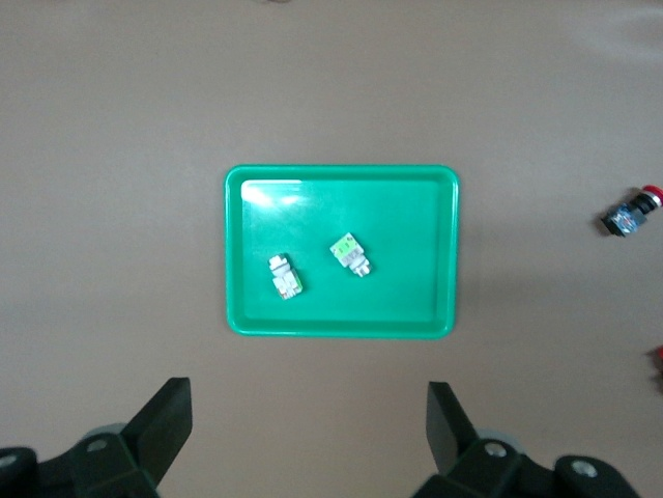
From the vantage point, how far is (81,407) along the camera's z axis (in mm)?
647

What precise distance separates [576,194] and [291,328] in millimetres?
467

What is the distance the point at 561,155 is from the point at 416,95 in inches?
9.03

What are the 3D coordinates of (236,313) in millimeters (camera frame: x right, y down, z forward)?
(-149, 91, 609)

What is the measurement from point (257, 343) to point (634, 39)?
0.703 metres

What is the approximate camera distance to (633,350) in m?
0.613

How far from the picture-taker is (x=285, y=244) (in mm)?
610

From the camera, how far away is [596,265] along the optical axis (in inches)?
23.62

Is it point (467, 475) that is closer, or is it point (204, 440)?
point (467, 475)

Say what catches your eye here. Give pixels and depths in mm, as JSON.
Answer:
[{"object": "green tray", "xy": [445, 260], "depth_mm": 588}]

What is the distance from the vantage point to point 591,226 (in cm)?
59.4

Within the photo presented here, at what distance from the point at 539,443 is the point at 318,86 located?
2.129 feet

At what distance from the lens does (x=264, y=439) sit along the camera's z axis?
64.5 cm

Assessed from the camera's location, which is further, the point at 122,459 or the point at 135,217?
the point at 135,217

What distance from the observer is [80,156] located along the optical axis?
602 mm

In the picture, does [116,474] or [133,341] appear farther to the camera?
[133,341]

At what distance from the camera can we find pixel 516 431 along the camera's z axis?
0.633 meters

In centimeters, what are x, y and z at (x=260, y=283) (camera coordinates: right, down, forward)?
(-11.4, 4.7, 61.8)
